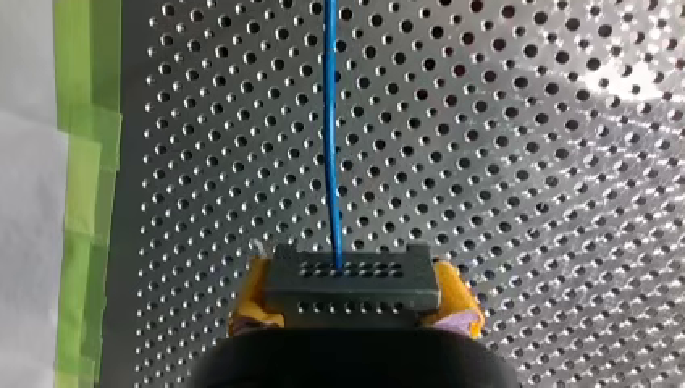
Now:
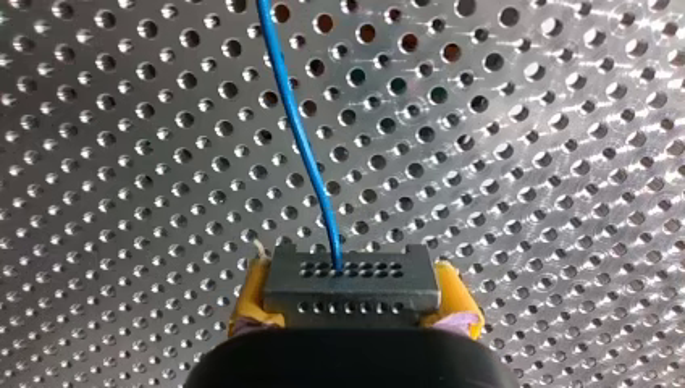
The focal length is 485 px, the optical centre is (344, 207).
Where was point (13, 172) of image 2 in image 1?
[207, 310]
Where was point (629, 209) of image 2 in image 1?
[623, 351]
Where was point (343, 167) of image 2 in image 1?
hidden
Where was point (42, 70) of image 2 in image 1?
[238, 252]
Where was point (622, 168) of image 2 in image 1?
[616, 324]
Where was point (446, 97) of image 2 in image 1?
[494, 276]
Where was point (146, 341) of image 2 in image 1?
out of view
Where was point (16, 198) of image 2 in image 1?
[205, 326]
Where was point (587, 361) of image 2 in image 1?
out of view
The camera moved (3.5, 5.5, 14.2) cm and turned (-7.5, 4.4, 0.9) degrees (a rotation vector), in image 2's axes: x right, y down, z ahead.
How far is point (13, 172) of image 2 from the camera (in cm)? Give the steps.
In image 1: (207, 310)
Lens distortion: small
Without the rotation = (207, 310) rotated by (7.5, -4.4, -0.9) degrees = (170, 249)
Parallax in x = 170 − 13 = 157 px
Pixels from centre = 170 − 344 = -174 px
Depth = (focal length × move right − pixels from centre × move ahead) ÷ parallax = (485 × 3.5 − (-174) × 14.2) ÷ 157 = (1697.5 − (-2470.8)) ÷ 157 = 4168.3 ÷ 157 = 26.5 cm
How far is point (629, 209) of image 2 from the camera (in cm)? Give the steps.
In image 1: (623, 351)
Lens distortion: small
Without the rotation = (623, 351) rotated by (7.5, -4.4, -0.9) degrees = (570, 276)
Parallax in y = 276 − 209 = 67 px
Pixels from centre = 276 − 207 = 69 px
Depth = (focal length × move down − pixels from centre × move ahead) ÷ parallax = (485 × 5.5 − 69 × 14.2) ÷ 67 = (2667.5 − 979.8) ÷ 67 = 1687.7 ÷ 67 = 25.2 cm
